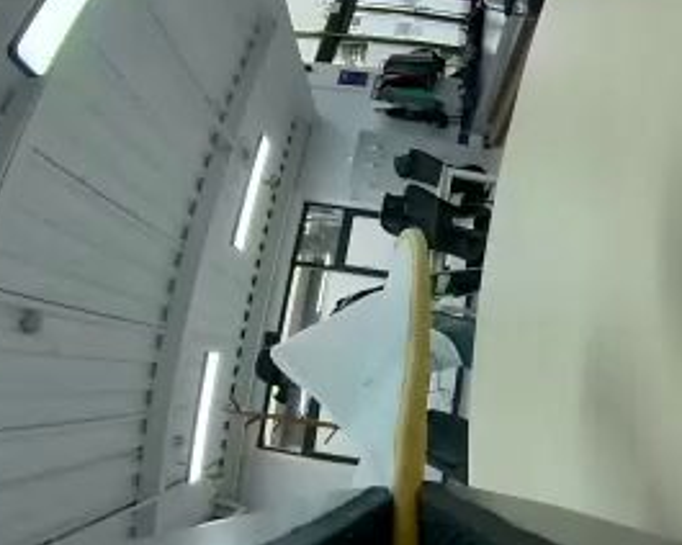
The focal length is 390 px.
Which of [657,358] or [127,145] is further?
[127,145]

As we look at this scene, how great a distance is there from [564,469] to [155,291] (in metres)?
3.30

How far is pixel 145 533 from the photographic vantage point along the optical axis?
2.88m

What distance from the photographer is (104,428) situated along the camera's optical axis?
261.5cm

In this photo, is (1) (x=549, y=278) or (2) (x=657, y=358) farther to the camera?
(1) (x=549, y=278)

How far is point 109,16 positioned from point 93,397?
243.7 cm

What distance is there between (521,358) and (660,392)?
310 mm

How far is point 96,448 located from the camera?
2.53 metres

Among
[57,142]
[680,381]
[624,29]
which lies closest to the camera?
[680,381]

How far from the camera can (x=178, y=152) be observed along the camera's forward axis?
10.062 ft

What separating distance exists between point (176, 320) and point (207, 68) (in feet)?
7.04

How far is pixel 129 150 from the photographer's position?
2.53 meters

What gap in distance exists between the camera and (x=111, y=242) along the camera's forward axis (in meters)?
2.54

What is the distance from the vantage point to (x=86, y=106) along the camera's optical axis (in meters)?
2.05

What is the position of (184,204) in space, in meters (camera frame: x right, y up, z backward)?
(-1.355, 0.587, -3.307)

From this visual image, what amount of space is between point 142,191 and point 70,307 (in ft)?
3.18

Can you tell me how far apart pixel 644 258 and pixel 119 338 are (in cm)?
315.3

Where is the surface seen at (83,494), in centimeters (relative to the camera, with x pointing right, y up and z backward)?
(-191.5, -155.2, -237.5)

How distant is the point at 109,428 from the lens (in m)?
2.67

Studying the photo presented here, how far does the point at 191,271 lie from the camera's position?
3.37 m

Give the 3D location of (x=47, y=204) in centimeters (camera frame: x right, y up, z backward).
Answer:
(-163.6, 38.7, -195.6)

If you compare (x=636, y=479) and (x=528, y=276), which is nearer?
(x=636, y=479)

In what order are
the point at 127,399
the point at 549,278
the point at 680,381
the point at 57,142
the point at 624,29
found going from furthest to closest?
the point at 127,399 > the point at 57,142 > the point at 549,278 > the point at 624,29 > the point at 680,381
